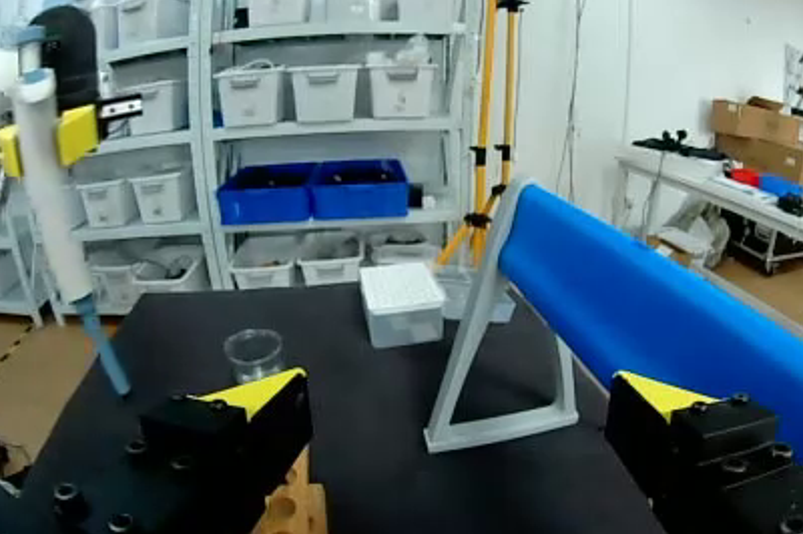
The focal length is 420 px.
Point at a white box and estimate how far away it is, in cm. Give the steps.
Pixel: (402, 296)
Endpoints: (365, 309), (445, 298)
Span in the image = sqrt((445 - 365)**2 + (309 - 298)**2) = 81 px
True span ~ 10.7 cm
Distance from the camera = focal length * true span / span in the image = 420 * 10.7 / 81 = 55.5 cm
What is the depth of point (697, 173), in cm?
187.2
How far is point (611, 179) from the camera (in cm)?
277.0
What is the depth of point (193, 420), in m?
0.079
